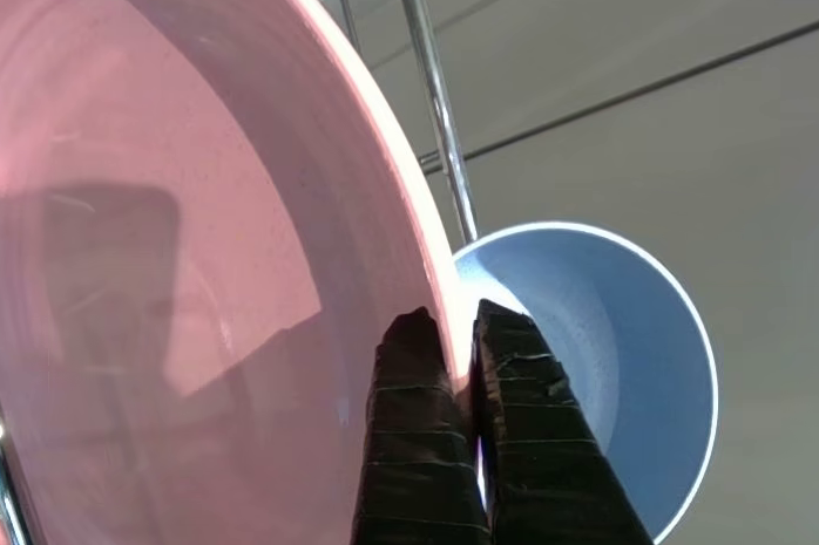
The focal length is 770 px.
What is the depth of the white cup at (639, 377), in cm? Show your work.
Real size ~ 9.5 cm
Opposite edges: (521, 225), (706, 463)
Size in pixels = sqrt((706 - 521)**2 + (463 - 225)**2) = 301 px
Distance = focal length * real size / size in pixels = 770 * 9.5 / 301 = 24.3 cm
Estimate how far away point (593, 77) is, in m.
0.352
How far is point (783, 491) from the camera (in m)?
0.341
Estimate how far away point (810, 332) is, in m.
0.314
